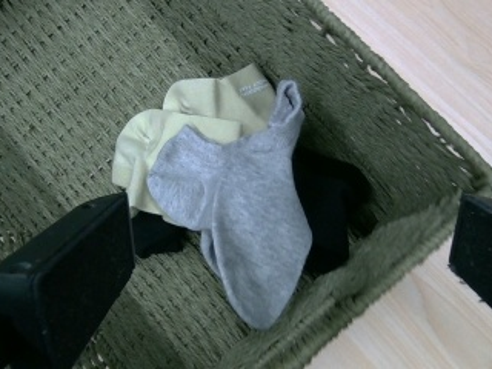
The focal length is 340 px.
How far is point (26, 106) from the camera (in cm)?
29.6
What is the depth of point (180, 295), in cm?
26.6
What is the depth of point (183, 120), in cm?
25.1
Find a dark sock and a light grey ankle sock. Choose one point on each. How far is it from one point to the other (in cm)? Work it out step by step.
Dark sock: at (157, 234), depth ≈ 24.0 cm
Light grey ankle sock: at (220, 186), depth ≈ 22.1 cm
Offset across the image ≈ 5.9 cm
Depth offset = 24.0 − 22.1 = 1.9 cm
Straight-line distance = √(offset across the image² + depth offset²) = √(5.9² + 1.9²) = 6.2 cm
